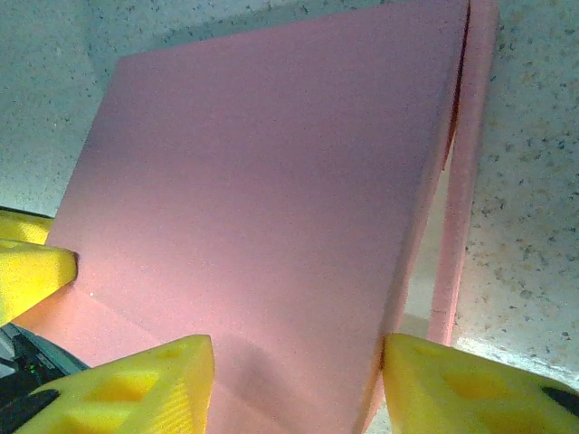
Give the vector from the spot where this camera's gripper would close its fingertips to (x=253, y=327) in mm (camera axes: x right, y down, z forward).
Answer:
(-13, -1, 16)

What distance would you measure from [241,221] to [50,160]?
1.084 feet

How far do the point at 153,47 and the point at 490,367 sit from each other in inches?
9.94

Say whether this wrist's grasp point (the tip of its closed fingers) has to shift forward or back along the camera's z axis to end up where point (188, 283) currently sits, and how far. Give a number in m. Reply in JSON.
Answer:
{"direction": "forward", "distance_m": 0.037}

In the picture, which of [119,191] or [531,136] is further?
[119,191]

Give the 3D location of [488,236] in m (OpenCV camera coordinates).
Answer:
(0.073, 0.006, 0.130)

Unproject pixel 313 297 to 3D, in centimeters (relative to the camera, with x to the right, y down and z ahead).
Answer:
(0.6, 2.2, 10.1)

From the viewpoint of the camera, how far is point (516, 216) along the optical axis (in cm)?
12.4

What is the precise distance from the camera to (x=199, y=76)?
154 mm

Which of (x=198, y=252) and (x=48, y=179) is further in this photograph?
(x=48, y=179)

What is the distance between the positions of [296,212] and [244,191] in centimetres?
2.4

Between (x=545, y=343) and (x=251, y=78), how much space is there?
0.474ft

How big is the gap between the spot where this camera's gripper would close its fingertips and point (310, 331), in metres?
0.008

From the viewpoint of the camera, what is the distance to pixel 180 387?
0.07 meters

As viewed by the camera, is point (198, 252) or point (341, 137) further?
point (198, 252)

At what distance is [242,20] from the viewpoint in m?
0.18

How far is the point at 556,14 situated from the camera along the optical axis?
0.11 m

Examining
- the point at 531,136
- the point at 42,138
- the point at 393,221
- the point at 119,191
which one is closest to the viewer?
the point at 393,221

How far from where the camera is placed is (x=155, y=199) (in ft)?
0.50

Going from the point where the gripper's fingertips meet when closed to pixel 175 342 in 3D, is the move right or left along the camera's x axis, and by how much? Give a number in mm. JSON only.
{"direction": "left", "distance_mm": 29}

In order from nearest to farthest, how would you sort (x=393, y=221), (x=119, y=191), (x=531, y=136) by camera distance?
1. (x=393, y=221)
2. (x=531, y=136)
3. (x=119, y=191)

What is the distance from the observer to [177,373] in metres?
0.07

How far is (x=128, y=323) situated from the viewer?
144mm

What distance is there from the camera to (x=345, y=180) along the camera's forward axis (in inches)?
4.09

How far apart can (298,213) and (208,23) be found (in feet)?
0.49

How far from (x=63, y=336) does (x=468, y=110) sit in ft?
0.63

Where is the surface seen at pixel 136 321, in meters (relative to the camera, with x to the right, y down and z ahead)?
(-0.062, 0.041, 0.142)
